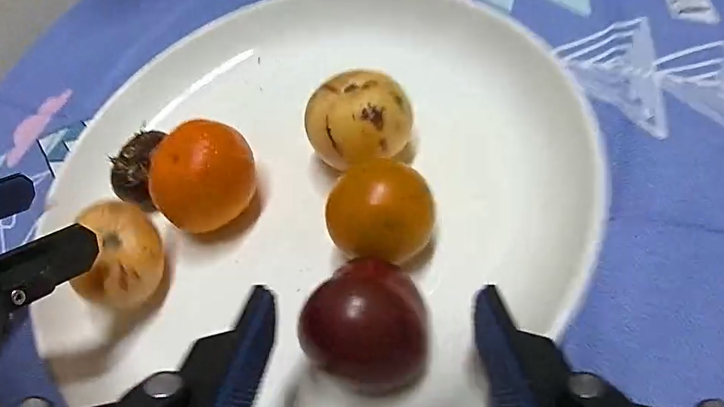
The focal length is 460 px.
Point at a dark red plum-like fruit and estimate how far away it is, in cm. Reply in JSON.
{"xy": [366, 326], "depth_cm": 12.1}
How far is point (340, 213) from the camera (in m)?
0.154
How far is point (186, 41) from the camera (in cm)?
25.6
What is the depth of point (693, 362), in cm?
12.7
